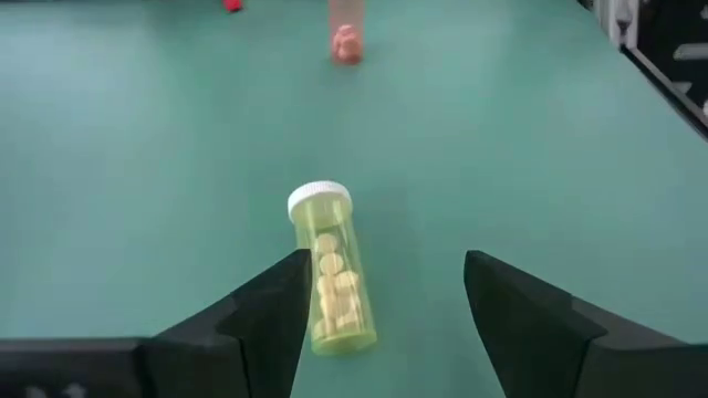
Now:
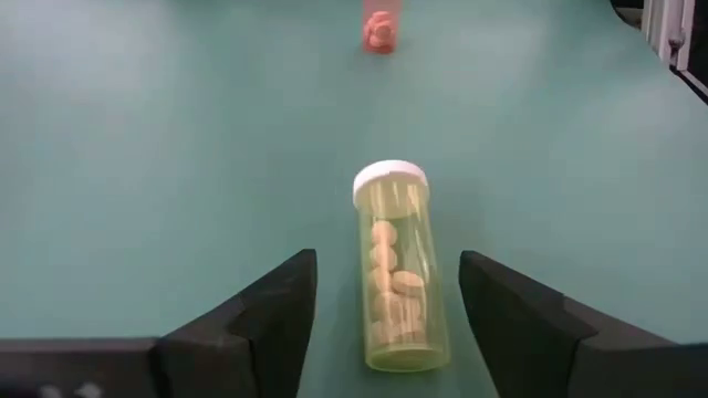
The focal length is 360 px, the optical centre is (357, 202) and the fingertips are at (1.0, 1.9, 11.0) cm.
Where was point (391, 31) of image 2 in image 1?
[357, 43]
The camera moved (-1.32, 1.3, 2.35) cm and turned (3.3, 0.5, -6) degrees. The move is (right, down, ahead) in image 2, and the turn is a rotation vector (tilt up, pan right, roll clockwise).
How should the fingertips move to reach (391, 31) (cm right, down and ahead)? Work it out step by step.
In image 1: (357, 43)
Lens distortion: small
With the camera's turn undone = (357, 43) rotated by (-3.3, -0.5, 6) degrees = (369, 68)
Shift in y = 68 - 31 = 37 px
Pixels from centre = 68 - 202 = -134 px
Depth = (focal length * move down - pixels from centre * move ahead) / shift = (360 * 1.3 - (-134) * 2.35) / 37 = (468 - (-314.9)) / 37 = 782.9 / 37 = 21.2 cm
Right of the camera = (x - centre x) * depth / focal length = (391 - 357) * 21.2 / 360 = 2.0 cm
Down from the camera = (y - centre y) * depth / focal length = (31 - 202) * 21.2 / 360 = -10.1 cm
Offset = (right, down, depth) - fingertips = (2.0, -10.1, 21.2) - (1.0, 1.9, 11.0) = (1.0, -12.0, 10.2) cm
Between the fingers? no
